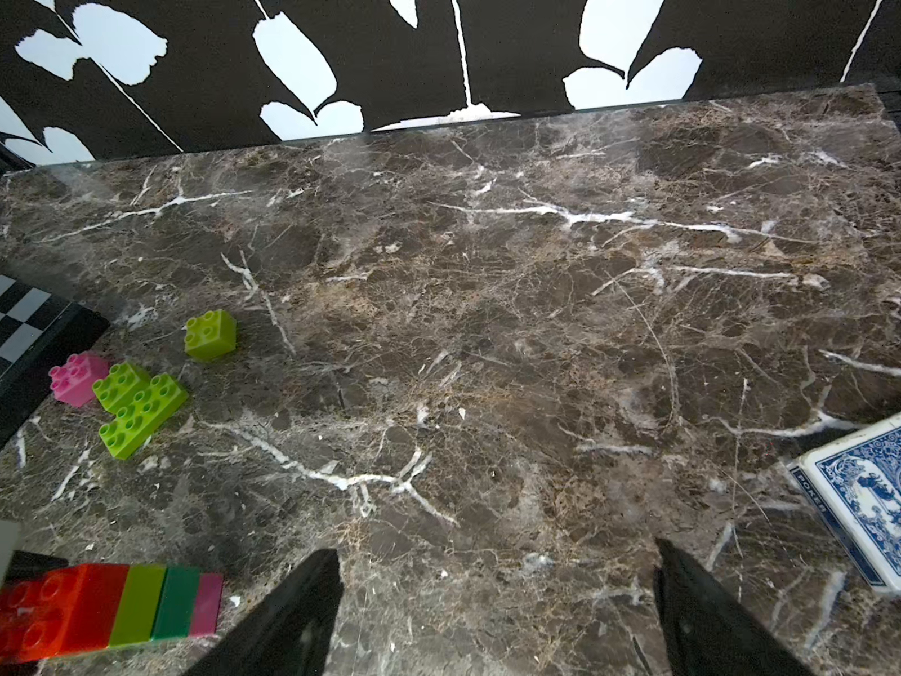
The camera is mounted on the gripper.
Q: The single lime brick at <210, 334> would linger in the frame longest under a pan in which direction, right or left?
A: left
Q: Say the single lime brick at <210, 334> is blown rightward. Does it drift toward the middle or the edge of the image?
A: the middle
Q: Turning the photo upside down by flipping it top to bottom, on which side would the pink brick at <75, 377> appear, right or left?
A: left
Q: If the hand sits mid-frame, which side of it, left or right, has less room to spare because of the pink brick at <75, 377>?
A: left
